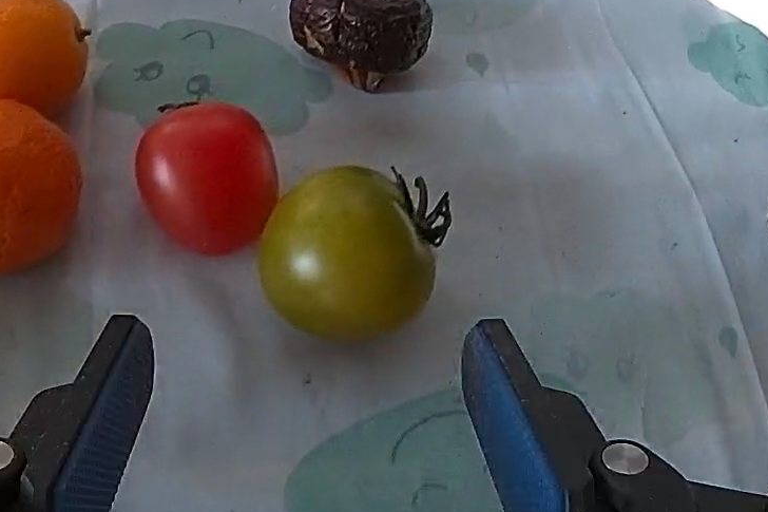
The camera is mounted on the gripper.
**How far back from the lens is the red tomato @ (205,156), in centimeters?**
13.5 cm.

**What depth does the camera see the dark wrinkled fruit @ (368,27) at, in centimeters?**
16.0 cm.

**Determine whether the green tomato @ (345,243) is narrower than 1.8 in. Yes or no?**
Yes.

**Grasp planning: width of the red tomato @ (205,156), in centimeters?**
3.0 cm.

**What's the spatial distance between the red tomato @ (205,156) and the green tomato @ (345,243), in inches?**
1.4 in.

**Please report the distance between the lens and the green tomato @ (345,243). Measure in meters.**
0.123 m.

